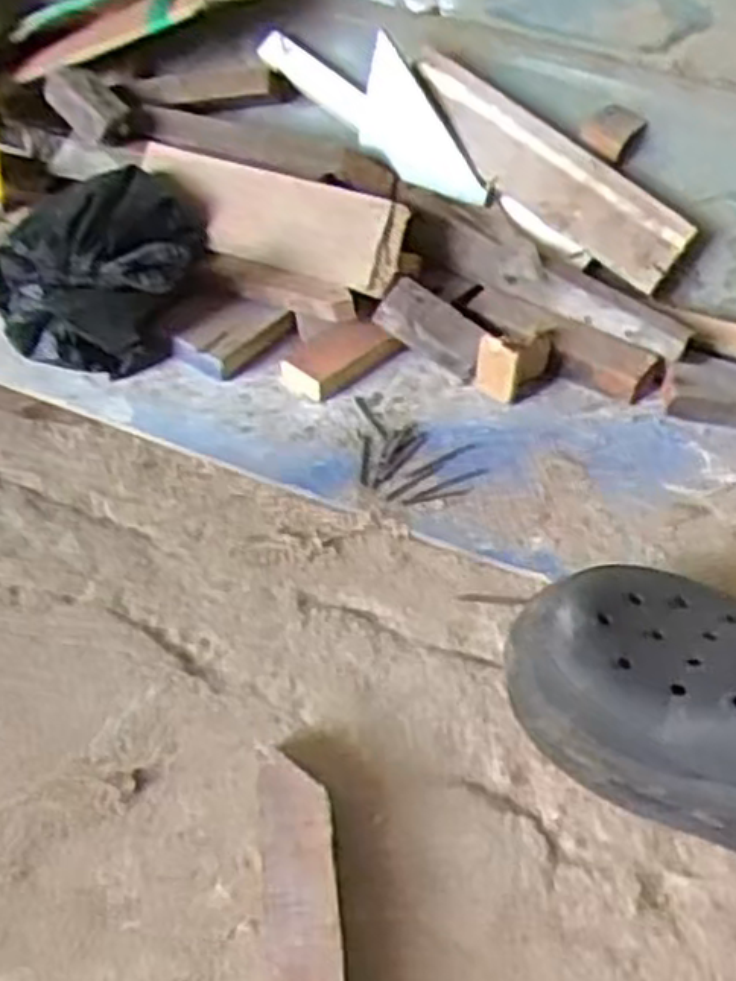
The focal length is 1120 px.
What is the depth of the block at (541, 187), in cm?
73.0
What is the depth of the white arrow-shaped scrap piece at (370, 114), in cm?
74.0
